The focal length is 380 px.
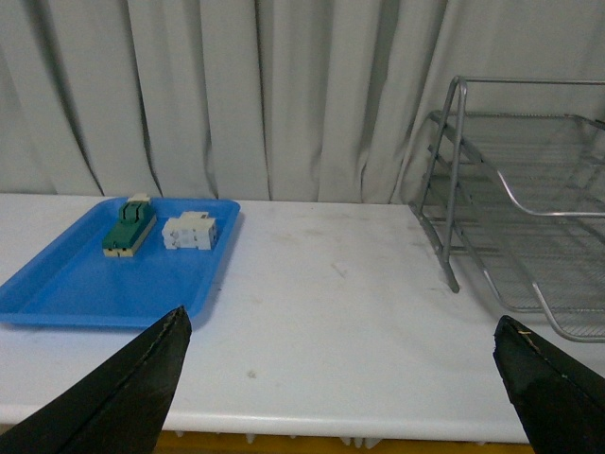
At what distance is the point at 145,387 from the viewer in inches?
3.05

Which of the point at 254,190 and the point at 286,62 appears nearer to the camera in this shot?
the point at 286,62

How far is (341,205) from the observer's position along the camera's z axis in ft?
2.538

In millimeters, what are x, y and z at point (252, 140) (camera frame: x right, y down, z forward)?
(-91, -170, 697)

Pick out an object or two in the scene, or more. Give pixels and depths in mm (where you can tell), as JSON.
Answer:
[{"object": "rack", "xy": [514, 204], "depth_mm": 402}, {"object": "green-and-cream switch", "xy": [127, 230], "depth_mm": 605}, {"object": "tray", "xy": [113, 285]}]

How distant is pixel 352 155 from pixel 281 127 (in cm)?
14.0

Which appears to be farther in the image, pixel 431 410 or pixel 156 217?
pixel 156 217

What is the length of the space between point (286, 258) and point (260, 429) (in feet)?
0.939

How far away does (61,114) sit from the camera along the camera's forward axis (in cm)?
67.7

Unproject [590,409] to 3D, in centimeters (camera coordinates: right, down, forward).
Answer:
(5.3, 3.3, 7.0)

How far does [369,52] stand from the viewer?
0.604 m

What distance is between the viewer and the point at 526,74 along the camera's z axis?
61.8cm

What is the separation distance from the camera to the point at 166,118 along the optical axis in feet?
2.227

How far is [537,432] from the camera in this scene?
0.273 ft

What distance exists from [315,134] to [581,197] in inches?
19.57

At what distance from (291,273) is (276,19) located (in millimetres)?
392

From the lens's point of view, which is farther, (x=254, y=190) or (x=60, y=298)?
(x=254, y=190)

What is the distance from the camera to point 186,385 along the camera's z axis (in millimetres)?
391
